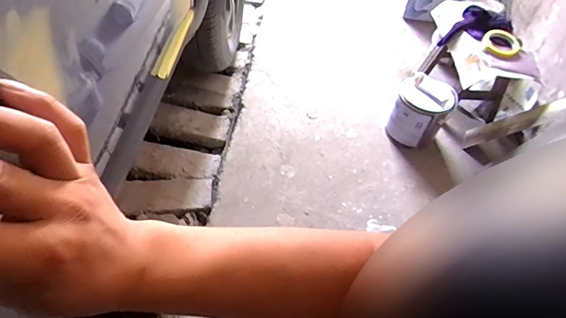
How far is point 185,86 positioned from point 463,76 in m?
0.924

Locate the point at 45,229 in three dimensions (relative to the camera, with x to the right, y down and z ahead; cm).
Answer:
(-11.0, 3.3, 18.4)

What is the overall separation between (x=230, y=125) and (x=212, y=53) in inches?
9.51

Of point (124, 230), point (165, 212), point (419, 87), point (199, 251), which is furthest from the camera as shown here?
point (419, 87)

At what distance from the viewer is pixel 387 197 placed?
110.6 centimetres

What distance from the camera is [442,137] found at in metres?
1.287

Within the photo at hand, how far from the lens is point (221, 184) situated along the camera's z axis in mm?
1079

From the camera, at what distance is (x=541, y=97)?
4.271ft

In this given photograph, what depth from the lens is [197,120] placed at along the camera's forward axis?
4.181 feet

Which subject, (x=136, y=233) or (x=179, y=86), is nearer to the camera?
(x=136, y=233)

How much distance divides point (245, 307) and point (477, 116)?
4.359 feet

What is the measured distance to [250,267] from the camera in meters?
0.292

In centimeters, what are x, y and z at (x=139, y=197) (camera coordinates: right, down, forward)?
(-38.2, 10.1, 105.6)

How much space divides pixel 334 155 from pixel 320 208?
197 mm

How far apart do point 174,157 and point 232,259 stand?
3.115ft

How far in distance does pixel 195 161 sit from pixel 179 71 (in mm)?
398

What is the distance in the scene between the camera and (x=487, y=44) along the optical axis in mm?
1178

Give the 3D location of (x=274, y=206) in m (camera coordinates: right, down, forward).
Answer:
(-0.021, 0.124, 1.043)

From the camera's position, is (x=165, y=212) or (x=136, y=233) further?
(x=165, y=212)

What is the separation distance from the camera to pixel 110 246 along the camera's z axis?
0.722 feet

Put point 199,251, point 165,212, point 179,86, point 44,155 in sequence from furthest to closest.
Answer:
point 179,86 → point 165,212 → point 199,251 → point 44,155

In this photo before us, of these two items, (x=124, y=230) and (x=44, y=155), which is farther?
(x=124, y=230)

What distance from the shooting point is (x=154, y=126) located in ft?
4.113
